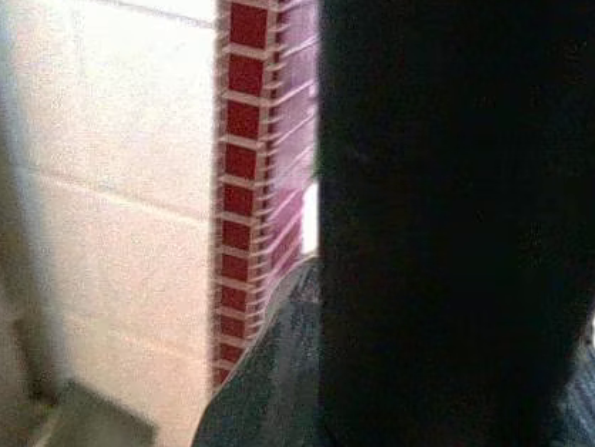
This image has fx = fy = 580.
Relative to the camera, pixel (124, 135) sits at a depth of 28.8 in.
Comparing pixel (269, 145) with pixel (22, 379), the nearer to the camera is pixel (269, 145).
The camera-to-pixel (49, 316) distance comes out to 35.6 in.
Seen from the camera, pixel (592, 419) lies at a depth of 2.3 in.
